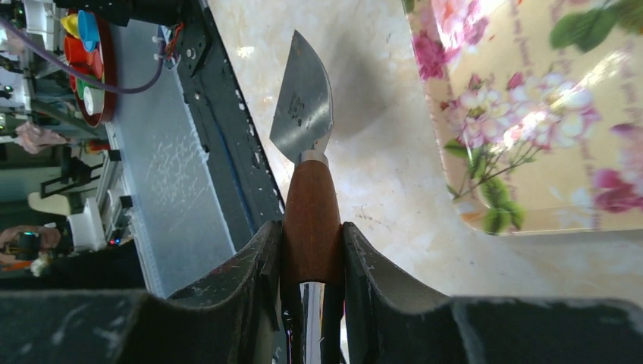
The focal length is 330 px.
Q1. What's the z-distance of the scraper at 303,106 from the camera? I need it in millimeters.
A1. Around 228 mm.

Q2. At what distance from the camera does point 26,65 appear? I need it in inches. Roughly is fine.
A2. 95 in or so.

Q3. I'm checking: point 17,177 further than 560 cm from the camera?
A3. Nope

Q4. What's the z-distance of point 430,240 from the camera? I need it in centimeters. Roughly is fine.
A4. Roughly 22 cm.

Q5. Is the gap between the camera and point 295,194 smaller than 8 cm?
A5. Nope

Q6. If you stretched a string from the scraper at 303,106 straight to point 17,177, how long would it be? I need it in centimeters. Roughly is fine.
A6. Straight line: 412 cm.

